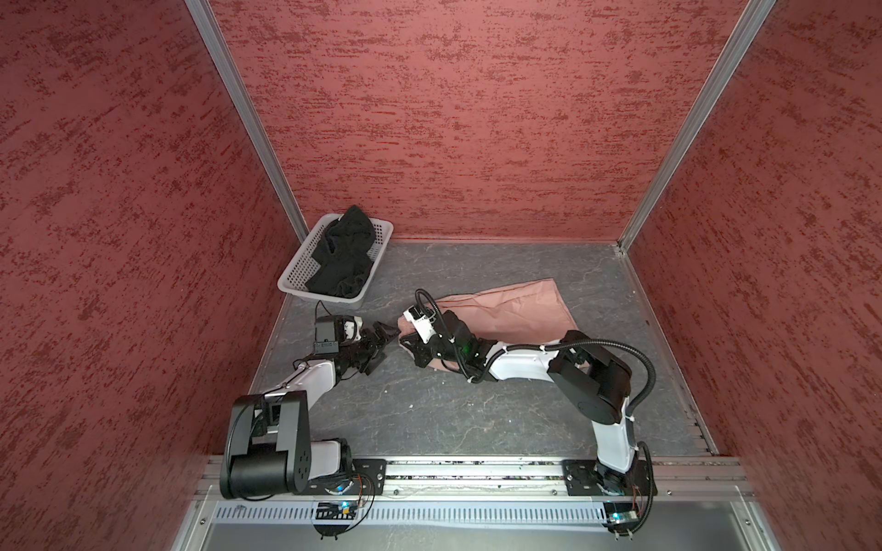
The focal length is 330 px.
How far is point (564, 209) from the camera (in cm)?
115.7
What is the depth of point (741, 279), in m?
0.776
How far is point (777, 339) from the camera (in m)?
0.687
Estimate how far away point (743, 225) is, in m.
0.771
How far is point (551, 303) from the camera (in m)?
1.055
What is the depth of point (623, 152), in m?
0.992
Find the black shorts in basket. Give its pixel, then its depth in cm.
(349, 238), 110.8 cm
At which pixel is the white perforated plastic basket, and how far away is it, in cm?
(382, 229), 116.3 cm
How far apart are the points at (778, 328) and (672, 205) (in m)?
0.468
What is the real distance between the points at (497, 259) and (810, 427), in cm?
83.3
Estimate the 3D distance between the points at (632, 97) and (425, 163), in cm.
58.3
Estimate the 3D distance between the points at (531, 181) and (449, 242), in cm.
36.6
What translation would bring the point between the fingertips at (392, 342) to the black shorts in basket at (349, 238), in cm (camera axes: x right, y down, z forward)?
-17.8, -30.5, 19.8
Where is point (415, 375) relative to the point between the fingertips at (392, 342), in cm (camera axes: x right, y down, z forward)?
6.4, 9.1, 0.2
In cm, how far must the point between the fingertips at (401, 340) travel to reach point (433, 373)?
14.0
